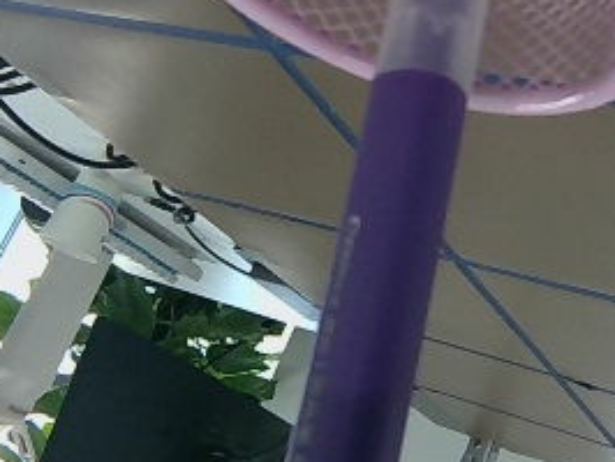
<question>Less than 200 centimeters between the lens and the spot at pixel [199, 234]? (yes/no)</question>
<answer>Yes.</answer>
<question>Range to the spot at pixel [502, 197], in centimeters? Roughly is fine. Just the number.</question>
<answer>52</answer>
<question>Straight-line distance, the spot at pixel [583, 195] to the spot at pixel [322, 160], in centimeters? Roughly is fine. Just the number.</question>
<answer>16</answer>
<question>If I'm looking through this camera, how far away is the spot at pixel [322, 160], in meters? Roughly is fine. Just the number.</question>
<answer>0.59</answer>
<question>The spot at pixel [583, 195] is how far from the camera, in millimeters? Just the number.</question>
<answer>478</answer>
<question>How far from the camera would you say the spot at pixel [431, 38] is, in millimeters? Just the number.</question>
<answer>142</answer>
